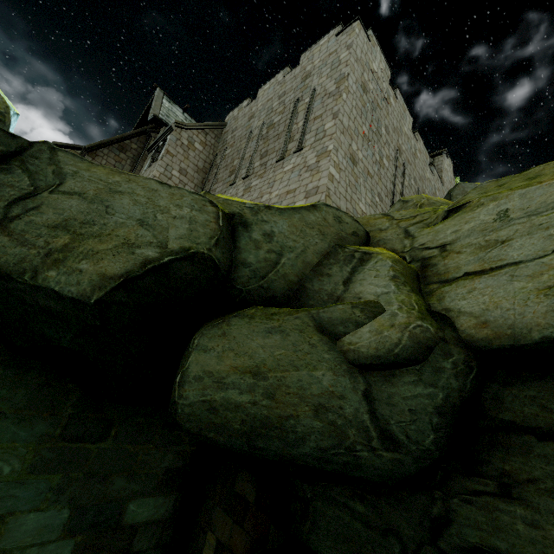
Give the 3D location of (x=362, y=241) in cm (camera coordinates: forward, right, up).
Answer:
(472, 145, 61)

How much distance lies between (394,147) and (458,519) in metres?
14.4

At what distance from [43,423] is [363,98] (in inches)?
552

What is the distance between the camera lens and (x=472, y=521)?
298cm

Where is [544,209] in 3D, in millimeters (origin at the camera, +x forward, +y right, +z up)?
(3098, 2986, 760)

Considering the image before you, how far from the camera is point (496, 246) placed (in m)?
3.35

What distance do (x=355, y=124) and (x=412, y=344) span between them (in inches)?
401

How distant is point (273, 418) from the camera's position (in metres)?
3.09

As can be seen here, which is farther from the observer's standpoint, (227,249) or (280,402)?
(227,249)

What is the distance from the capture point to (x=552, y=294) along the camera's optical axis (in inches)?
96.9

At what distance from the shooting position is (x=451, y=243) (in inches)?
155

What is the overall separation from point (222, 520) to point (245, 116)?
1789 cm

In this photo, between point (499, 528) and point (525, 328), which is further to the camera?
point (499, 528)

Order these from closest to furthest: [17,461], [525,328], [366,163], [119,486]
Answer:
[525,328] < [17,461] < [119,486] < [366,163]

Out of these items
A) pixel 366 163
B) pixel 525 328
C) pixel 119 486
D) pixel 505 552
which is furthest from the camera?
pixel 366 163

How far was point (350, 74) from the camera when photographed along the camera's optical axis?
1074cm

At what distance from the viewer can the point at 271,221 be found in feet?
14.0

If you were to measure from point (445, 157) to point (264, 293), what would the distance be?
23951 millimetres

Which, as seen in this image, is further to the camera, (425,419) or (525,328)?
(425,419)

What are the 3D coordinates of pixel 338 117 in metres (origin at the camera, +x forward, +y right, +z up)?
(9.87, 2.20, 5.69)

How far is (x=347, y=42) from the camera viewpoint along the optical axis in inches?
456

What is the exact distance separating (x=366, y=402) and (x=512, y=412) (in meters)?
1.49

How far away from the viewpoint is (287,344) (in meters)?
3.49
